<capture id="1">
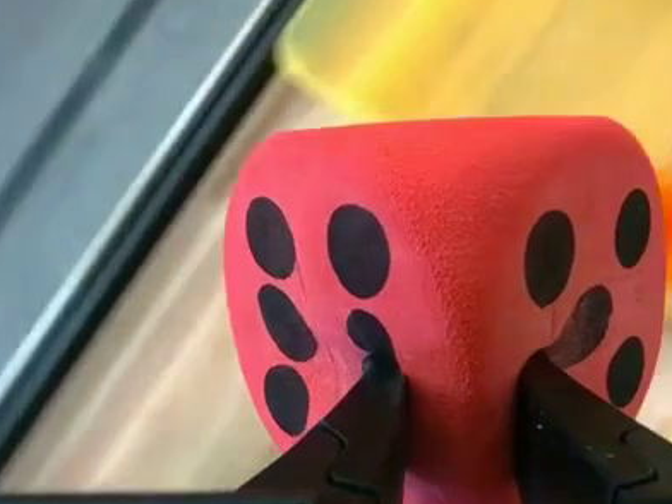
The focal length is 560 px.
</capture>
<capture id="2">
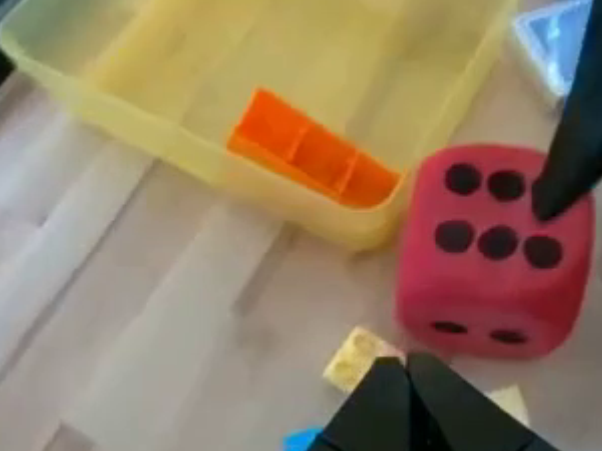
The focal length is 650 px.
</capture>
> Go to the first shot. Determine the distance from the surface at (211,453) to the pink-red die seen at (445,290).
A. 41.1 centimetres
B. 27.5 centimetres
B
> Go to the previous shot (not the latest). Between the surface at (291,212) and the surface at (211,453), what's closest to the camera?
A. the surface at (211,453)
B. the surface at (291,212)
B
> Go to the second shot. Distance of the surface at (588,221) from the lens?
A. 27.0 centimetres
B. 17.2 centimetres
A
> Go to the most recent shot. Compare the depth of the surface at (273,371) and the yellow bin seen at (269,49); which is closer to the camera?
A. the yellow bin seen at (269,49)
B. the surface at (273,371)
B
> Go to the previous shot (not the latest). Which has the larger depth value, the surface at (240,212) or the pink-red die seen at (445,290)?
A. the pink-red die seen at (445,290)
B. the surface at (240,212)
B
